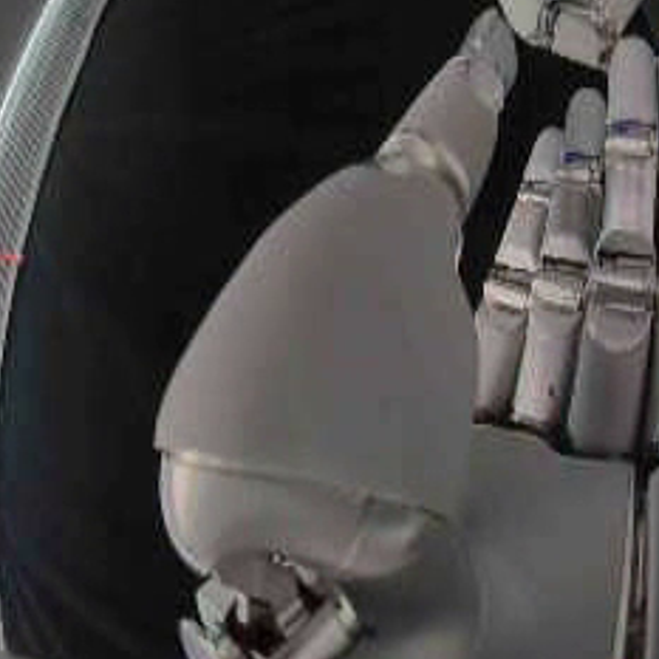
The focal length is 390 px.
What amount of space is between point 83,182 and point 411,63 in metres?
1.016

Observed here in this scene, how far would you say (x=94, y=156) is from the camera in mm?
1074

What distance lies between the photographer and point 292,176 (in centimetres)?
77.4

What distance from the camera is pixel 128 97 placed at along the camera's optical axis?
1.067 metres

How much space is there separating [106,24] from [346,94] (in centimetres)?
122.1

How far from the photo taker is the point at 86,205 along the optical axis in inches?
40.84

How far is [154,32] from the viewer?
110.1cm

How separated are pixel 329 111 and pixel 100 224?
27.48 inches

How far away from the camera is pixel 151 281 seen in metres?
0.879

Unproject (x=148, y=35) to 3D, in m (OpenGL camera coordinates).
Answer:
(-0.667, 0.737, -1.108)

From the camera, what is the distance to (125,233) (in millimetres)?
946

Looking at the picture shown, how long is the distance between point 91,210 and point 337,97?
771mm

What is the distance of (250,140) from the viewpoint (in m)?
0.838

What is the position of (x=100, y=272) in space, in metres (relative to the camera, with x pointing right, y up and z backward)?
(-0.609, 0.084, -0.957)

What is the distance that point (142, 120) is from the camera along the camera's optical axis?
1.012m

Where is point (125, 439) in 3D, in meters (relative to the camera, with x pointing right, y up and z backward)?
(-0.457, -0.214, -0.837)

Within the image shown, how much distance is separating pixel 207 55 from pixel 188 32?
0.159 meters
